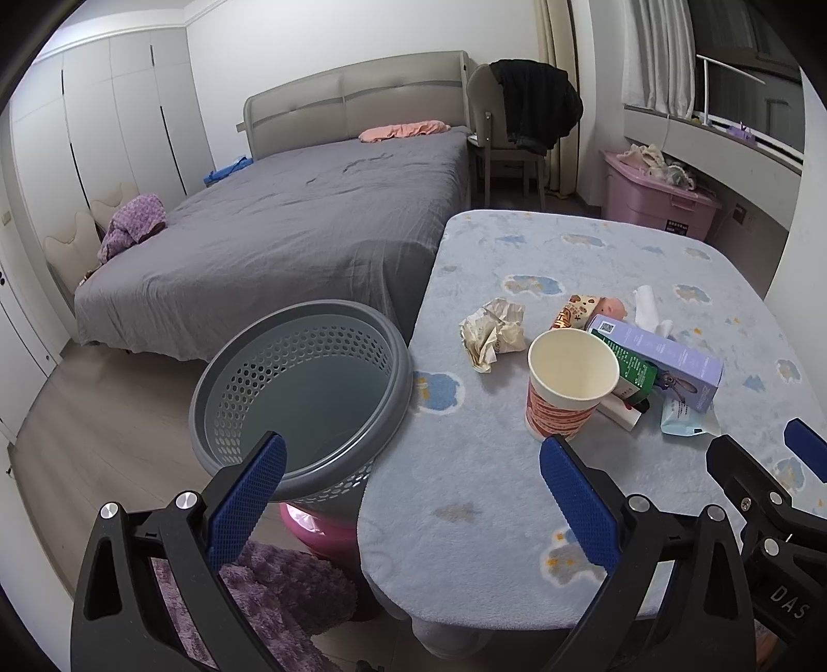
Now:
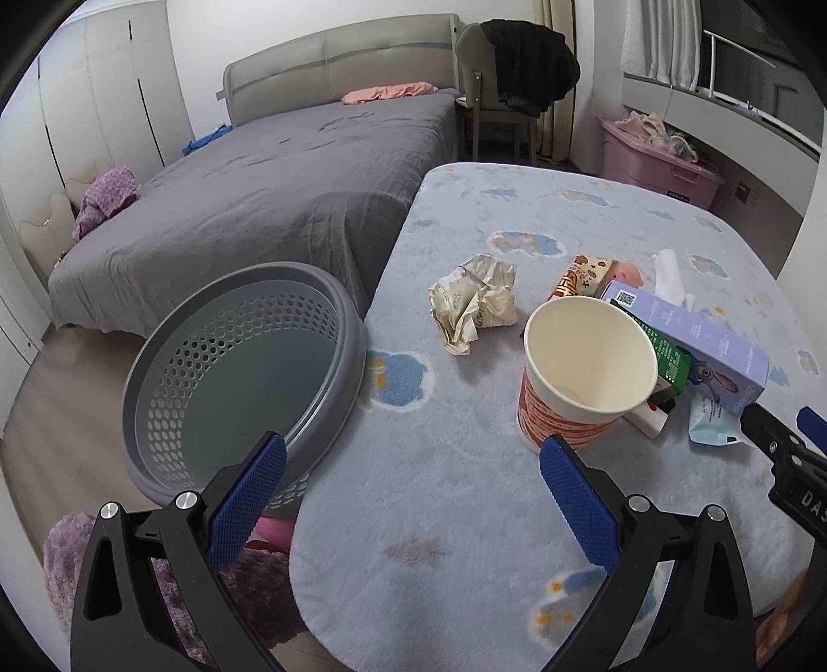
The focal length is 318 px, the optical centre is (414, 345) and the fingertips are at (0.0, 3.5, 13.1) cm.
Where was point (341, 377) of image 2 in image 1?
[398, 389]
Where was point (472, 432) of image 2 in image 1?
[494, 429]
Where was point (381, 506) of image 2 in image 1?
[430, 481]
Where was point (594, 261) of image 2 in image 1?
[585, 299]
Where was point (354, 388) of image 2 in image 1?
[406, 399]
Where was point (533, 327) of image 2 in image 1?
[534, 352]
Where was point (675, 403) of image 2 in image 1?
[649, 405]
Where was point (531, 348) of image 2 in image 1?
[533, 365]
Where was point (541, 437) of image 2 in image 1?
[543, 426]
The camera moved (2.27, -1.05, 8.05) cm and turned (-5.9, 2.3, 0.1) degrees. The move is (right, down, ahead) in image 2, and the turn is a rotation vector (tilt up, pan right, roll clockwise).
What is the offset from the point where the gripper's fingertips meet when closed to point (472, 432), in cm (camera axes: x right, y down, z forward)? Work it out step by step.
In image 1: (494, 429)
Lens distortion: small
Corrected for the turn = (494, 429) rotated by (5.9, -2.3, -0.1) degrees = (479, 394)
Parallax in y = 394 − 432 = -38 px
Pixels from centre = 394 − 345 = 49 px
Depth = (focal length × move down − pixels from centre × move ahead) ÷ parallax = (318 × (-1.05) − 49 × 8.05) ÷ (-38) = (-333.9 − 394.45) ÷ (-38) = -728.35 ÷ (-38) = 19.2 cm
Right of the camera ≈ 3.7 cm
Down from the camera ≈ 5.4 cm
From the fingertips = (right, down, depth) − fingertips = (3.7, 5.4, 19.2) − (0.0, 3.5, 13.1) = (3.7, 1.9, 6.1) cm
Between the fingers? no
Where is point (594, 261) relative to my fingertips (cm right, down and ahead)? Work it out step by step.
In image 1: (585, 299)
Lens distortion: large, but it has little effect on this depth
Corrected for the turn = (585, 299) rotated by (5.9, -2.3, -0.1) degrees = (572, 266)
Parallax in x = 572 − 594 = -22 px
Pixels from centre = 572 − 414 = 158 px
Depth = (focal length × move right − pixels from centre × move ahead) ÷ parallax = (318 × 2.27 − 158 × 8.05) ÷ (-22) = (721.86 − 1271.9) ÷ (-22) = -550.04 ÷ (-22) = 25.0 cm
Right of the camera ≈ 16.6 cm
Down from the camera ≈ -7.7 cm
From the fingertips = (right, down, depth) − fingertips = (16.6, -7.7, 25.0) − (0.0, 3.5, 13.1) = (16.6, -11.2, 11.9) cm
Between the fingers? no
